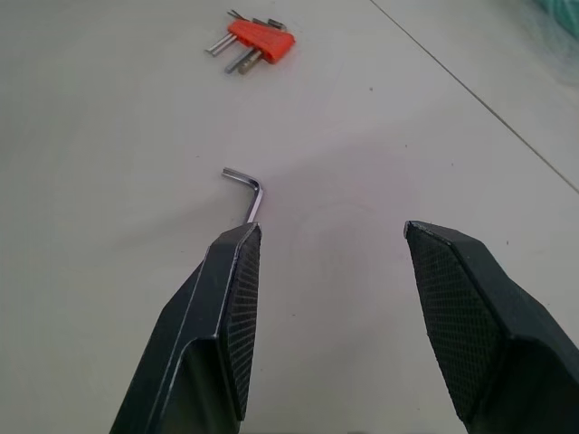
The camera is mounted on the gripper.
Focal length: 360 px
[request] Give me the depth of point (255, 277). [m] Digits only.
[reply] 0.090
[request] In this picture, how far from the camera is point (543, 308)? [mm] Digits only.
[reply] 62
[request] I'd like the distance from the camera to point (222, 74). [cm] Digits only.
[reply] 25.9
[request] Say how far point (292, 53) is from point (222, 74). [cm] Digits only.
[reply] 6.4
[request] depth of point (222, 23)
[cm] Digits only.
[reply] 28.6
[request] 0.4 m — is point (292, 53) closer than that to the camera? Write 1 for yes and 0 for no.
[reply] 1
